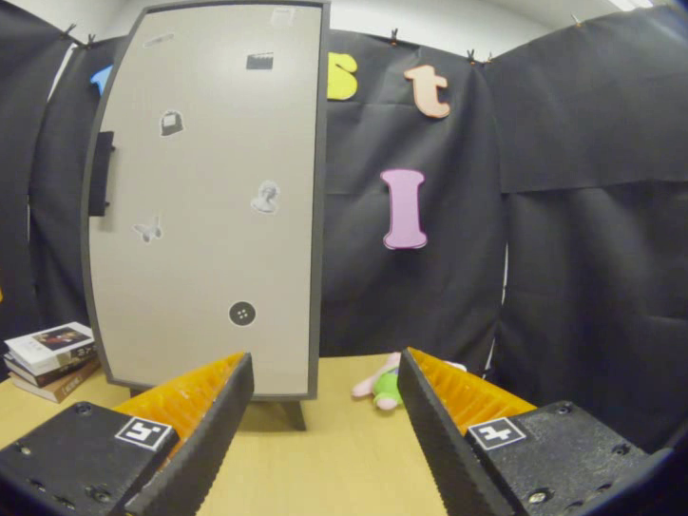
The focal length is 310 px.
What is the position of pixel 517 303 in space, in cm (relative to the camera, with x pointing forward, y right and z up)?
(105.2, 68.6, -21.3)

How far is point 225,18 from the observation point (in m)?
0.344

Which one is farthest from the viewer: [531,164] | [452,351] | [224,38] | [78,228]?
[452,351]

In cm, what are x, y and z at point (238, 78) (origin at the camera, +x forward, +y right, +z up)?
(37.0, -15.9, 31.3)

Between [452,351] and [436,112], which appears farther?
[452,351]

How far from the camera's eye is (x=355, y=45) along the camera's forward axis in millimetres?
896

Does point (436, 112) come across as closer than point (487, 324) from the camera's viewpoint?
Yes

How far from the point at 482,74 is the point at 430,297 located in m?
1.103

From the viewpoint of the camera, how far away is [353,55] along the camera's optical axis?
2.946 feet

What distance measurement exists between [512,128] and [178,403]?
4.231 ft

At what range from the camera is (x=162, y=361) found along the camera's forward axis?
41.2cm

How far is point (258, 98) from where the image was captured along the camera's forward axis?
1.255 feet

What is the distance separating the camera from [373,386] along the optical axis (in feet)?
2.164

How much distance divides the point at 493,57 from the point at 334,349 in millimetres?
1503

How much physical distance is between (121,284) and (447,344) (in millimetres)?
1119

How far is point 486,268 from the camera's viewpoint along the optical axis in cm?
109.3

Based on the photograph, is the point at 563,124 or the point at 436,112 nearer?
the point at 563,124

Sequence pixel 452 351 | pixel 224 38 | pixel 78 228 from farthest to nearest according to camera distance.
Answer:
pixel 452 351 > pixel 78 228 > pixel 224 38

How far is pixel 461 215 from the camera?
41.63 inches

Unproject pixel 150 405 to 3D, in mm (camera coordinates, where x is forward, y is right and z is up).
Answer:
(84, -70, -65)

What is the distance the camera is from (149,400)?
3.43 inches

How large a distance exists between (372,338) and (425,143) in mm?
814

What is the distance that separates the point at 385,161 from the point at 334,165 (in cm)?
18.3
